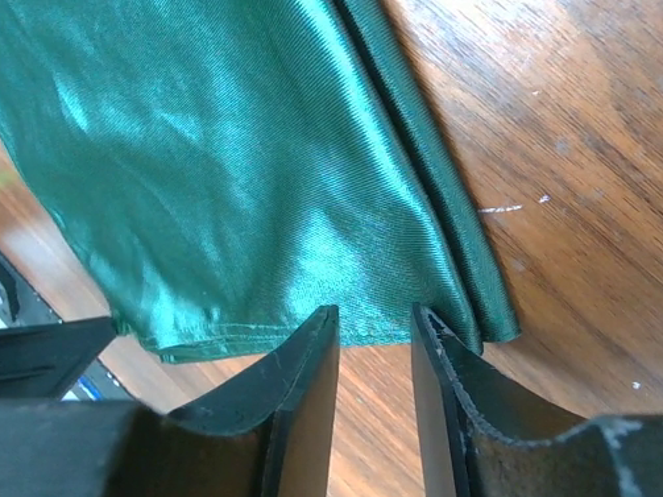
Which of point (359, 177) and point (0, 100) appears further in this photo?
point (0, 100)

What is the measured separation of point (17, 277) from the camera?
1.406ft

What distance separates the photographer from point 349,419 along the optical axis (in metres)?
0.214

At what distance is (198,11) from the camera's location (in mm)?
150

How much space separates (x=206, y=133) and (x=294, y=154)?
0.040 metres

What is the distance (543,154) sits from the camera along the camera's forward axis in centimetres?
10.7

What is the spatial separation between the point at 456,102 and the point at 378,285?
0.061m

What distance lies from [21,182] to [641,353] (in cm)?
33.0

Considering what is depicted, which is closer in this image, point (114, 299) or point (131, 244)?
point (131, 244)

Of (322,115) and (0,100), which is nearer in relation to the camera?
(322,115)

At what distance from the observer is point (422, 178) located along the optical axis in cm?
12.6

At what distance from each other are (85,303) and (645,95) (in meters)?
0.354

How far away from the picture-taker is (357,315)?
169 mm

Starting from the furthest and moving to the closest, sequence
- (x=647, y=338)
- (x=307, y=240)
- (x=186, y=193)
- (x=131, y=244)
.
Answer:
(x=131, y=244)
(x=186, y=193)
(x=307, y=240)
(x=647, y=338)

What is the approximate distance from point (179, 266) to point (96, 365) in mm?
225

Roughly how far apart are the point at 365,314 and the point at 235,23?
93 millimetres

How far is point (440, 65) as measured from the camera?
113 mm

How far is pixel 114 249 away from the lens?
26.9cm

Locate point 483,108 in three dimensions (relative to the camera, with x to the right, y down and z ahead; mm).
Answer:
(33, -31, 111)

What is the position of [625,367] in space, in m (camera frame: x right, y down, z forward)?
(0.071, 0.029, 0.119)

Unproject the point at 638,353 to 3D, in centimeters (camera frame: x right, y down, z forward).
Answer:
(7.2, 2.5, 11.5)

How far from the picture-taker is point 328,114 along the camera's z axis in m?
0.133

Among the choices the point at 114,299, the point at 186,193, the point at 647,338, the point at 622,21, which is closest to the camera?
the point at 622,21
